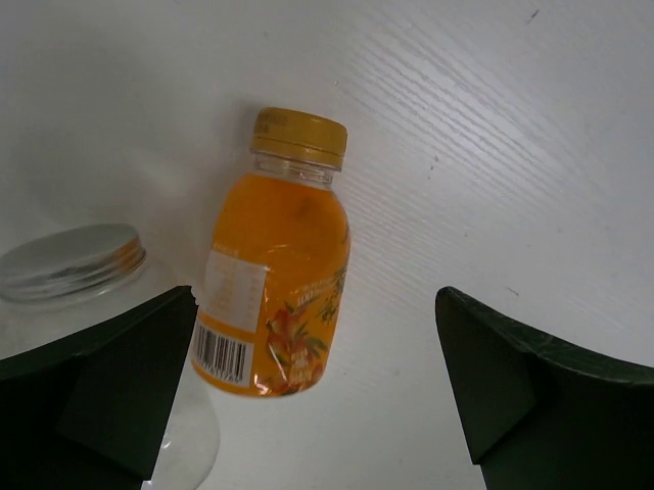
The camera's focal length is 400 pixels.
**Question:** Scanning upward from the bottom edge of the image, which of the bottle @ (x=280, y=249) or the cap @ (x=287, y=133) do you hit first?
**Answer:** the bottle

**Question:** If the left arm grips the bottle @ (x=280, y=249) across its width and the right arm grips the cap @ (x=287, y=133) the same way, which arm's gripper is open narrower, right arm or left arm?
**Answer:** right arm

**Question:** If the screen darkens row by row starting at the top, which of the bottle @ (x=280, y=249) or the cap @ (x=287, y=133) goes dark first?
**Answer:** the cap

**Question:** If each had a box made to fit it snugly and you swapped their boxes, which would rattle around loosely, the cap @ (x=287, y=133) or the bottle @ (x=280, y=249)?
**Answer:** the cap

